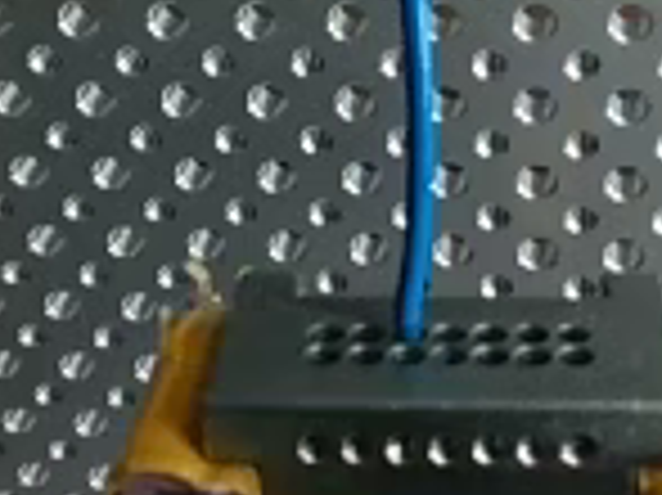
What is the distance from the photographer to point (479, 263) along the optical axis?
320 mm

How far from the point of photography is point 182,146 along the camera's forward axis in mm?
316

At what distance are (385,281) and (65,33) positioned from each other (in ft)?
0.311

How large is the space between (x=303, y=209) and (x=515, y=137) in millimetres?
54

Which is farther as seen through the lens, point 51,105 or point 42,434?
point 42,434

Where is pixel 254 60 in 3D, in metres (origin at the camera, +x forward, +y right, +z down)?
(0.299, -0.017, -0.041)

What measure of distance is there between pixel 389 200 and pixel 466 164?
2.1cm

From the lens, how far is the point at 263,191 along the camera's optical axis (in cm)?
31.9

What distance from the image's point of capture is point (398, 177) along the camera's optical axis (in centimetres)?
31.0

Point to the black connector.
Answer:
(452, 375)

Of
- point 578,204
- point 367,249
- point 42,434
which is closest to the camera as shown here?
point 578,204

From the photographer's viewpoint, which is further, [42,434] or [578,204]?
[42,434]

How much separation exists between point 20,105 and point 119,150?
0.025m

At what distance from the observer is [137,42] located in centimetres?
30.2

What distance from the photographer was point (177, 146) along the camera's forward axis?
316mm

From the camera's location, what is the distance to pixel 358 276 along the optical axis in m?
0.330

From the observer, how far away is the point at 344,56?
0.964 feet

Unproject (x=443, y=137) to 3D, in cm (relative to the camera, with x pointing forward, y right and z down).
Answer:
(30.2, 2.5, -2.5)
